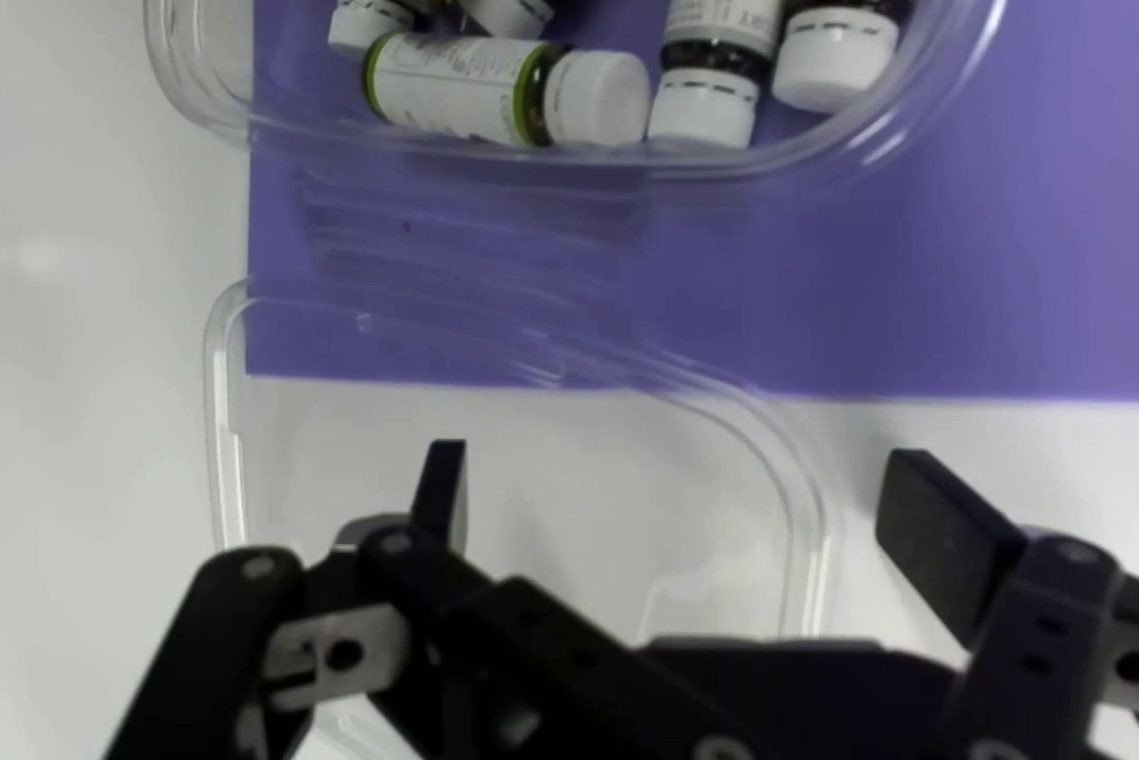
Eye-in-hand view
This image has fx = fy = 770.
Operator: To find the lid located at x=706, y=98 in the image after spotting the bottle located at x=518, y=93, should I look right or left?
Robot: right
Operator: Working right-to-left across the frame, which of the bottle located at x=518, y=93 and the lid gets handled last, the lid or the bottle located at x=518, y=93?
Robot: the bottle
